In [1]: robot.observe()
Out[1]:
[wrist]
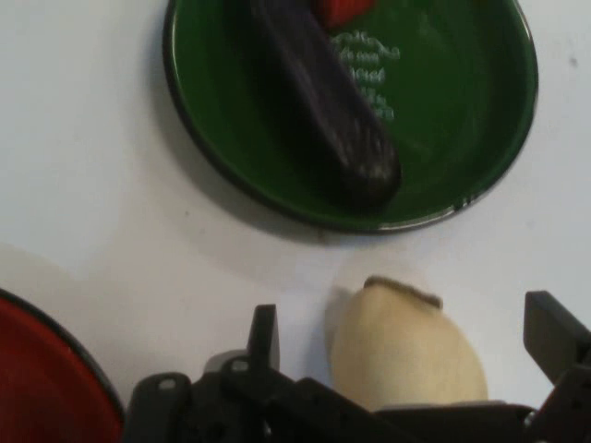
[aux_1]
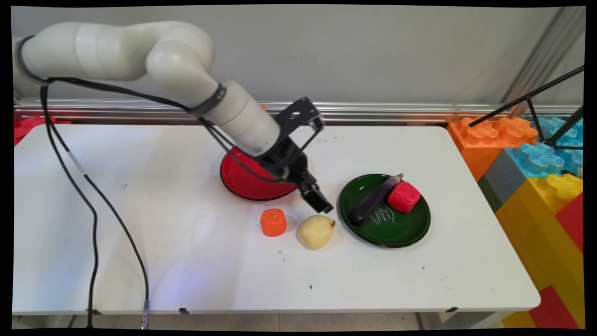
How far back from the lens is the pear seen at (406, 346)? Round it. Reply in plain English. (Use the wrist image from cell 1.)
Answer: The pear seen at (406, 346) is at a depth of 25 centimeters.
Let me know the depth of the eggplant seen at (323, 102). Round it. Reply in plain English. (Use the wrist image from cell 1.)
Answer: Along the camera's viewing axis, the eggplant seen at (323, 102) is 31 centimeters out.
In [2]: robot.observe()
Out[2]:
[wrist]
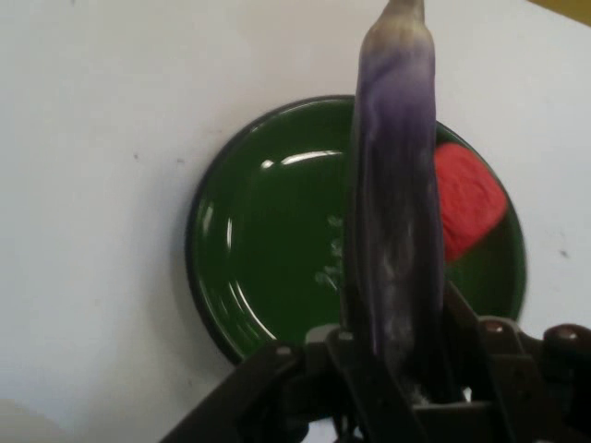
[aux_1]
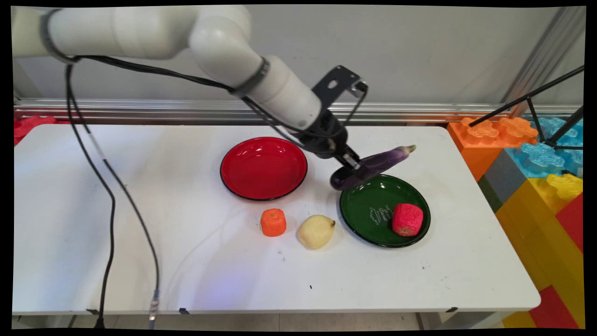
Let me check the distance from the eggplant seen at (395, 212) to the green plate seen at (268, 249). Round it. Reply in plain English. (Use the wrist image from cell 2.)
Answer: Straight-line distance, the eggplant seen at (395, 212) to the green plate seen at (268, 249): 22 centimeters.
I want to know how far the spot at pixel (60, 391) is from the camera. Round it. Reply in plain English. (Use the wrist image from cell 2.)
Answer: In camera coordinates, the spot at pixel (60, 391) has a depth of 33 centimeters.
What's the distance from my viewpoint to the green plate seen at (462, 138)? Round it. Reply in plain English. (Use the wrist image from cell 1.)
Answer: The estimated depth of the green plate seen at (462, 138) from the camera is 35 centimeters.
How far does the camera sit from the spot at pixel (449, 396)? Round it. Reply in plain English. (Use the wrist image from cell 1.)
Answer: The estimated depth of the spot at pixel (449, 396) from the camera is 25 centimeters.
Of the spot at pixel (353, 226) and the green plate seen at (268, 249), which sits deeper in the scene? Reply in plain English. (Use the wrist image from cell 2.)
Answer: As for the spot at pixel (353, 226) and the green plate seen at (268, 249), the farther away is the green plate seen at (268, 249).
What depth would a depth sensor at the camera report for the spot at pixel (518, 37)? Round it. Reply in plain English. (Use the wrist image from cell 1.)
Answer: The spot at pixel (518, 37) sits 37 centimeters from the camera.
